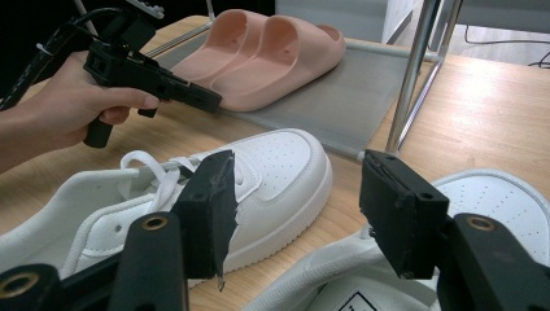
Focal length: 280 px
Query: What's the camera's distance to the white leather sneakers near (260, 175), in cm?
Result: About 20.8 cm
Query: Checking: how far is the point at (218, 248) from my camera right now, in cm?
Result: About 7.7 cm
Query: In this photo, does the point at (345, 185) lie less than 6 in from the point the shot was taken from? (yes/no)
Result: No
